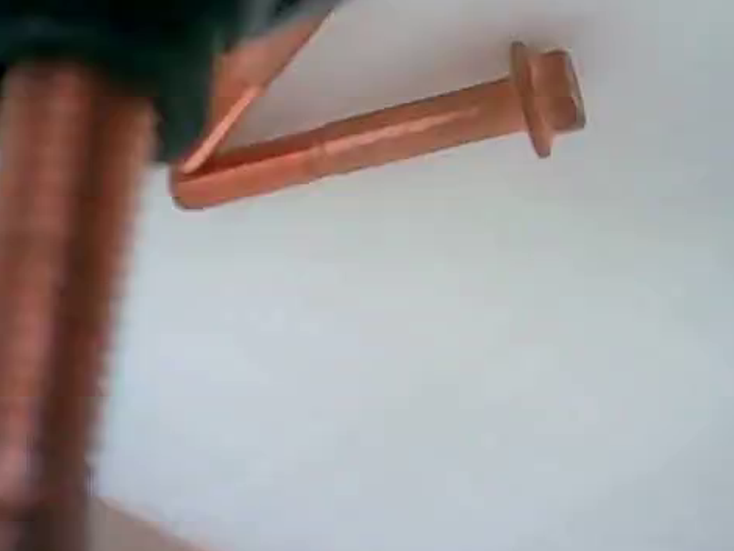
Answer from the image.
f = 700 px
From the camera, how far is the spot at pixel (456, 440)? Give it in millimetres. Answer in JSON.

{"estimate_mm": 247}

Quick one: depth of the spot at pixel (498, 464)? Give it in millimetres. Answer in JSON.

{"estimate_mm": 248}

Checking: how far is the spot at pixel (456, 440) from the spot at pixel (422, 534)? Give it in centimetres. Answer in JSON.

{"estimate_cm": 4.0}

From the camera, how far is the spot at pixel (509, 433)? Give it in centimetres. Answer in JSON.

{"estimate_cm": 24.2}

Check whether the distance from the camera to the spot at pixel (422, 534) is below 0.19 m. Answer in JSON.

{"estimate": false}

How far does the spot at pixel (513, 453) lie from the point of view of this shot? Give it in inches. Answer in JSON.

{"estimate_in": 9.7}

